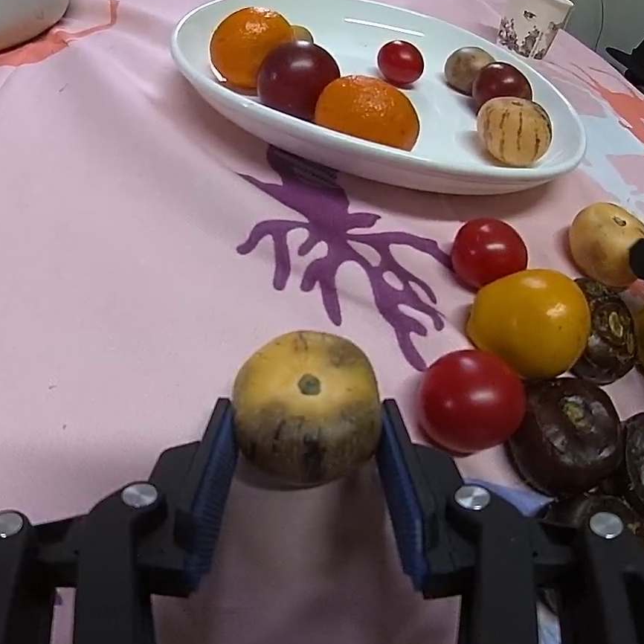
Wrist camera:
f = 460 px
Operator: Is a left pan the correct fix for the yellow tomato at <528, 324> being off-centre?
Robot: no
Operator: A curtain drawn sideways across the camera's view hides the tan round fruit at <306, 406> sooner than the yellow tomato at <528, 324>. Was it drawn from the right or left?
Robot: left
